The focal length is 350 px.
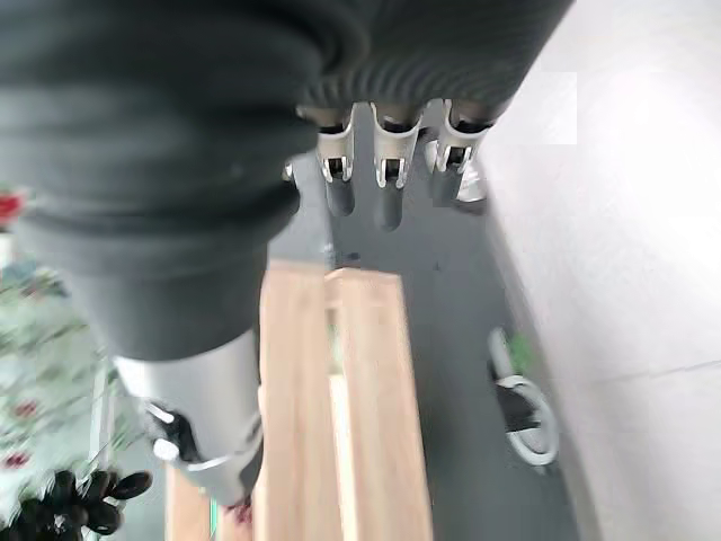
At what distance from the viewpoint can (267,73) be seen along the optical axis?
49 millimetres

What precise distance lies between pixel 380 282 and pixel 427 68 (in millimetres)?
254

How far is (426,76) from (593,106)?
728 millimetres

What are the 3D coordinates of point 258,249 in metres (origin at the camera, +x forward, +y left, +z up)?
(0.060, 0.014, 0.007)

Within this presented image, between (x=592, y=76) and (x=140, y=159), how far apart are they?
81.7cm

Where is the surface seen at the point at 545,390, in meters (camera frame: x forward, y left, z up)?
(0.635, -0.360, -0.182)

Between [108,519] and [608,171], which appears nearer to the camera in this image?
[108,519]

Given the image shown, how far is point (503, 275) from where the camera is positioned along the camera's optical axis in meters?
0.672

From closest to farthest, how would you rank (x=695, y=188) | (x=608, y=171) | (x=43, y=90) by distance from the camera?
(x=43, y=90), (x=695, y=188), (x=608, y=171)

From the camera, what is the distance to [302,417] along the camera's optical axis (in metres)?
0.249

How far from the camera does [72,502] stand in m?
0.363

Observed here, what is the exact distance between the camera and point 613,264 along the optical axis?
1.844 ft

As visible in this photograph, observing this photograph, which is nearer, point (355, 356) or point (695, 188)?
point (355, 356)

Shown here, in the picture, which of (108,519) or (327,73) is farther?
(108,519)

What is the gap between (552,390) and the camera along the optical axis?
626 millimetres

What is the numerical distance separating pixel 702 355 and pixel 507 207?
0.407 meters

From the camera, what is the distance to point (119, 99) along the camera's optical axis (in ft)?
0.132

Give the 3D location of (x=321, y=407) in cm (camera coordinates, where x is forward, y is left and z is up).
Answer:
(25.8, 1.6, -8.7)

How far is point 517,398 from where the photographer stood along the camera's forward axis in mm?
557

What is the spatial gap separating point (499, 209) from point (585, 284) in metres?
0.245

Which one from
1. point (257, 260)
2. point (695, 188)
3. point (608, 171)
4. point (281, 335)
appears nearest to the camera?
point (257, 260)

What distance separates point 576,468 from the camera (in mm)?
580

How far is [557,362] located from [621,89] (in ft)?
1.512
